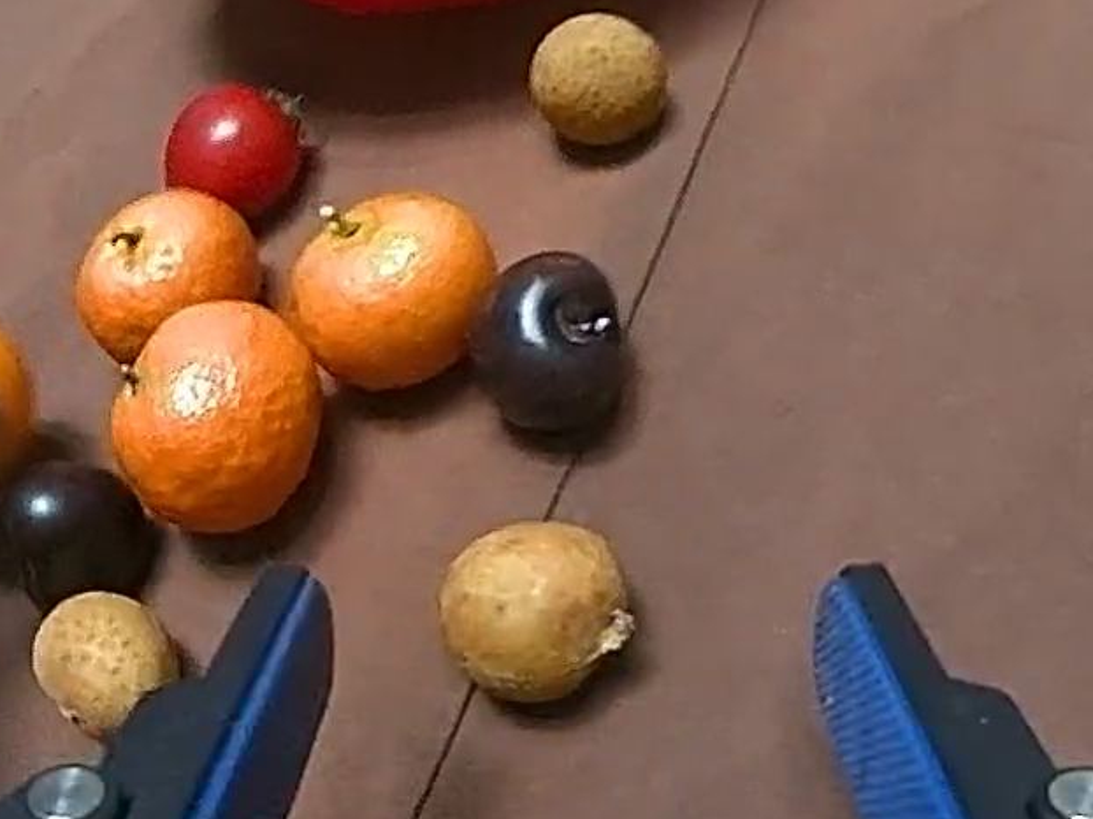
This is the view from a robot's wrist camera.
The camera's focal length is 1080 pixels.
Does nudging the dark plum on its right side, as the camera sees it, move it farther or closer, relative to the tan longan?
(A) farther (B) closer
A
With x increasing rightward, is the step dx from the dark plum to the image centre positive?
(A) yes (B) no
A
